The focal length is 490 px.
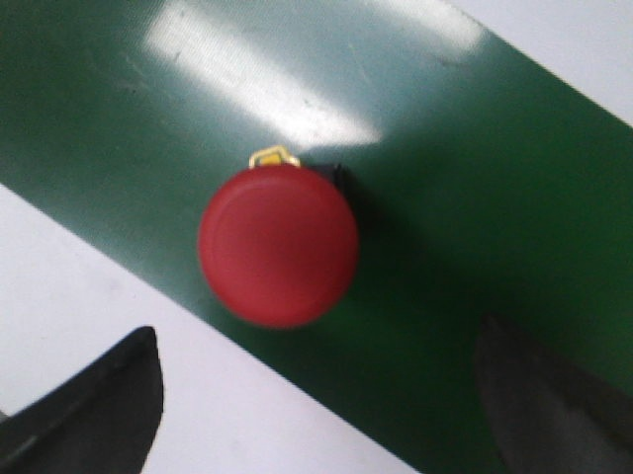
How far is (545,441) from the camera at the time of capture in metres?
0.085

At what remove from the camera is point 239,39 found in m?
0.180

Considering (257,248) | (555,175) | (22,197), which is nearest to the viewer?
(257,248)

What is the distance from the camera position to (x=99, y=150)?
19.0 centimetres

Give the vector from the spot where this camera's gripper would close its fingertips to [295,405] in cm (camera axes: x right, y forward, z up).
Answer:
(-1.3, 15.4, -6.8)

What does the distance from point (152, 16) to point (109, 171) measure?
61mm

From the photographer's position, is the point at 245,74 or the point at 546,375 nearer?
the point at 546,375

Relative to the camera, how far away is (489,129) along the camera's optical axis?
0.175 meters

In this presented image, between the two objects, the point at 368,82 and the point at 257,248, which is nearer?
the point at 257,248

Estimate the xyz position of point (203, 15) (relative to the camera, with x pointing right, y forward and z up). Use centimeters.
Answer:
(-4.1, 18.1, 7.7)

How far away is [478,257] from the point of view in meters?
0.181

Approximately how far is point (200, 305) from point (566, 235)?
140 millimetres

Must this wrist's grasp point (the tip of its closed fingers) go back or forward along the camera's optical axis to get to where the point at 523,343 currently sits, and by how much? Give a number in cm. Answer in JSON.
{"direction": "back", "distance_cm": 2.0}

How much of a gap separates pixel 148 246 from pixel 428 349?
116mm

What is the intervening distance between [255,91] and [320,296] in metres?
0.101

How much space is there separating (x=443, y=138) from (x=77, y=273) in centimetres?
21.0

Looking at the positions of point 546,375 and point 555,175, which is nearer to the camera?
point 546,375

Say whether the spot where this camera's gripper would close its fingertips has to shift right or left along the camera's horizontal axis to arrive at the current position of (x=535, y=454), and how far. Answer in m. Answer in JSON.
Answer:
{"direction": "right", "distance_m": 0.037}

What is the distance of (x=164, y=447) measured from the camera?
0.919 feet

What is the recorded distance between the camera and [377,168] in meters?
0.181

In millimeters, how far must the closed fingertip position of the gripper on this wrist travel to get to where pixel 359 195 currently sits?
80

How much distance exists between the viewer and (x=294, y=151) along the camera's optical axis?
0.183 m

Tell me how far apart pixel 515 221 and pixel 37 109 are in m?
0.187

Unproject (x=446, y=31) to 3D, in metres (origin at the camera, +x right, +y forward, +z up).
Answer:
(0.047, 0.172, 0.068)

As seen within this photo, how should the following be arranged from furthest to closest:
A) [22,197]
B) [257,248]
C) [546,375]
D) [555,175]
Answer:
[22,197]
[555,175]
[257,248]
[546,375]

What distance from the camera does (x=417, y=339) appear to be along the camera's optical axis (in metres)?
0.187

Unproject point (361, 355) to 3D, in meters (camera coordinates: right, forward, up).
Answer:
(0.019, 0.190, -0.051)
